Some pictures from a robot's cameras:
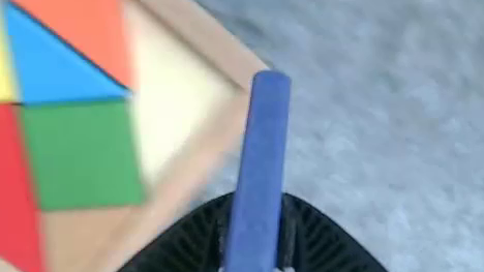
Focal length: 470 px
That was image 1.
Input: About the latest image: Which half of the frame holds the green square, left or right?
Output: left
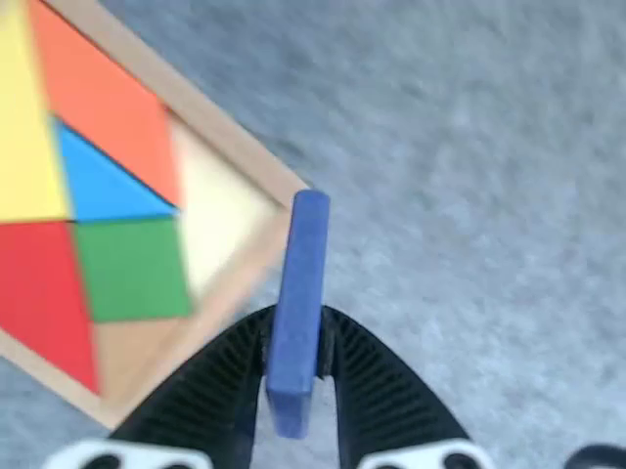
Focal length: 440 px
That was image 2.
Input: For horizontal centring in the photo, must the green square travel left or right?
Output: right
